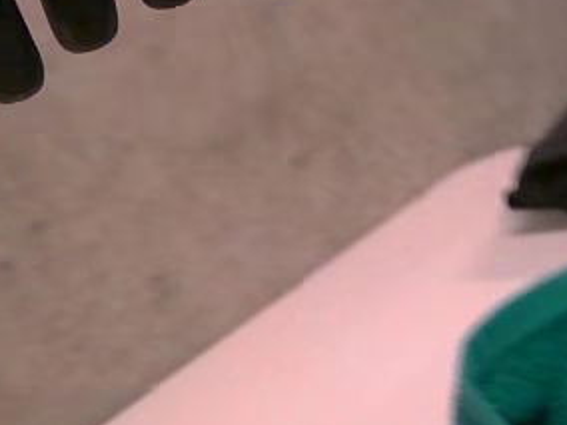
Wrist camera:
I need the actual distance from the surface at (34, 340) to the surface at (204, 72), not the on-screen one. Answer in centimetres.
29.2 cm
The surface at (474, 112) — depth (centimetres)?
97.9 cm
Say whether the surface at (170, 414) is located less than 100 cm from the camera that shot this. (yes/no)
yes
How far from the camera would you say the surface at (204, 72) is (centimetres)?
74.8 cm
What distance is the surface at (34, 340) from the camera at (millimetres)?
622 mm
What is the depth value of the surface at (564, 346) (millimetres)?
318 mm
